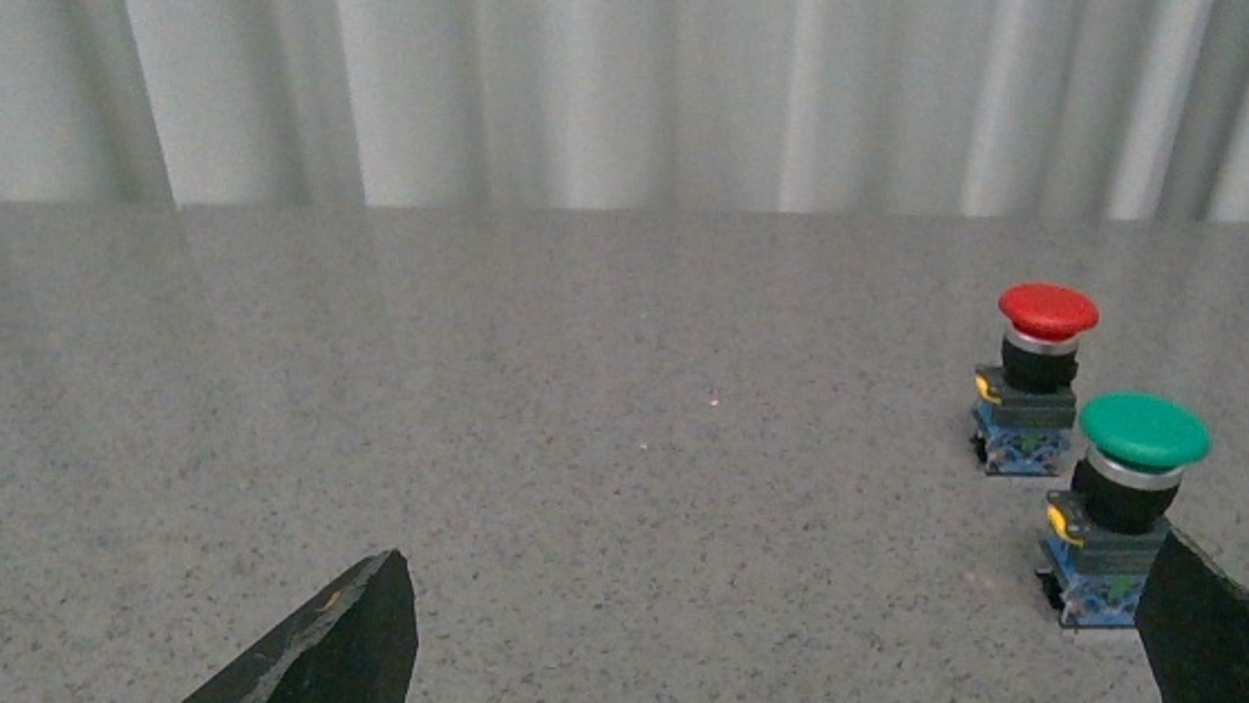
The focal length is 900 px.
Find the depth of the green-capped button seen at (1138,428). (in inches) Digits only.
10.8

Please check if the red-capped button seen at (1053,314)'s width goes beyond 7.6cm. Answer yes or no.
No

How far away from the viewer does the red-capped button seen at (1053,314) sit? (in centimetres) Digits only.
34.7

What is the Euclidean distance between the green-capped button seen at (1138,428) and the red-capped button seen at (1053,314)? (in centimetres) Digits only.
8.4

